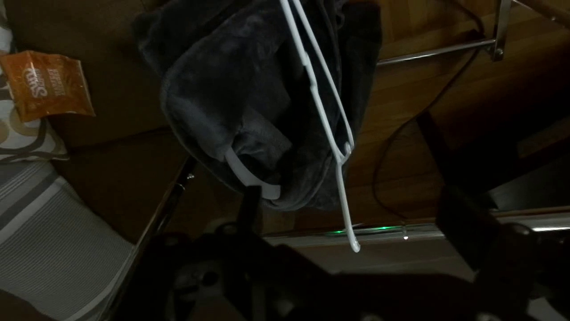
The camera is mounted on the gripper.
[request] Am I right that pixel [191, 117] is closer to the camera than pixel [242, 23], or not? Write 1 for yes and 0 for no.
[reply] 1
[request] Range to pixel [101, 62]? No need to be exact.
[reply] 67cm
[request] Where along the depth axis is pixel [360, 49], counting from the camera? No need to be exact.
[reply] 96cm
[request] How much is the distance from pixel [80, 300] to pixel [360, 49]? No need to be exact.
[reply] 112cm
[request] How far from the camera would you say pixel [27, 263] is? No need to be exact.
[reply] 86cm
